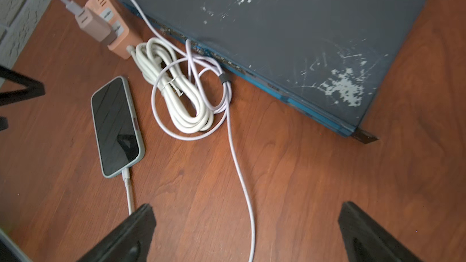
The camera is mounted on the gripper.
To line up with the phone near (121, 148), the gripper must shift left.
In the pointing direction, the distance still to close between the jaws and the phone is 0.176 metres.
